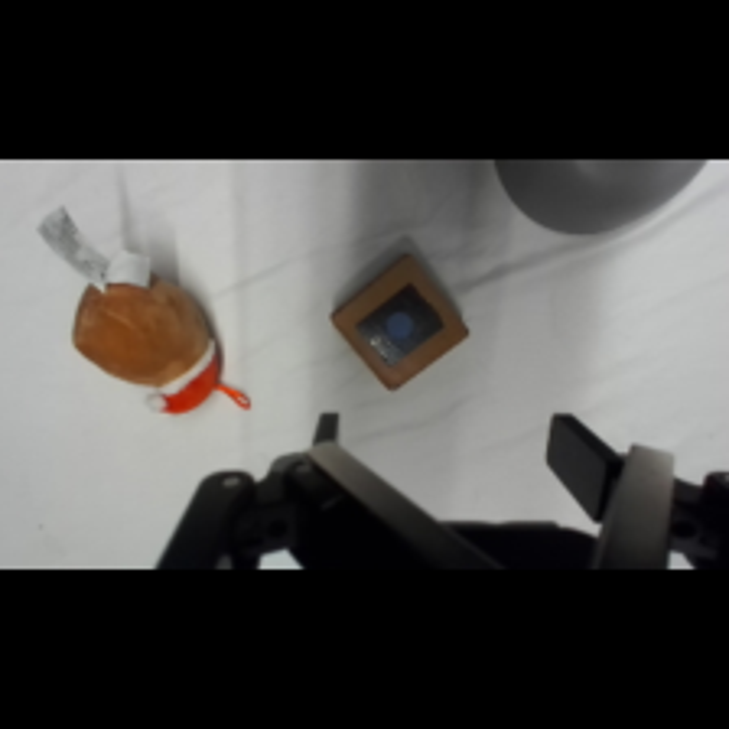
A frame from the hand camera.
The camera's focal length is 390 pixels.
How far should the jaws open to grab the brown block at [401, 323]? approximately 8.3 cm
